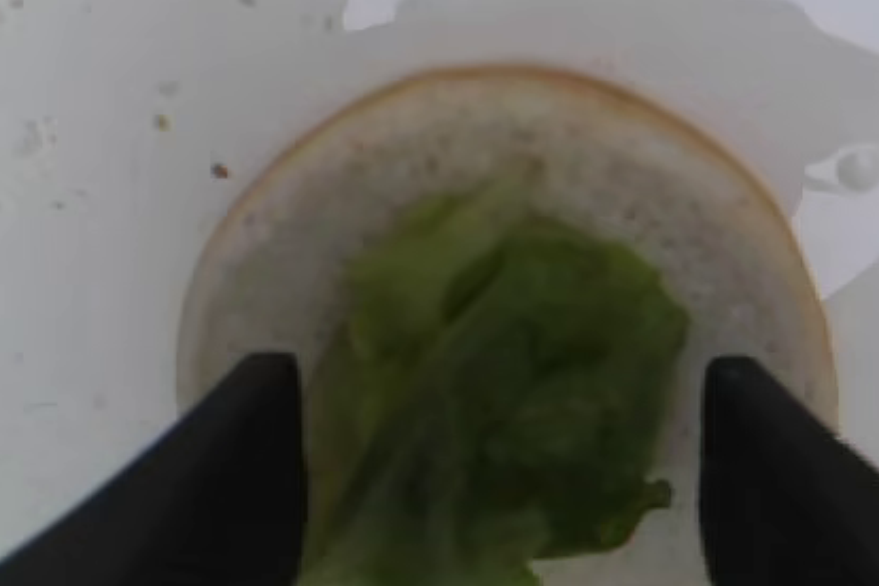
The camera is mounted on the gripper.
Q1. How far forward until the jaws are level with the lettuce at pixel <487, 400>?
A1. 0.3 inches.

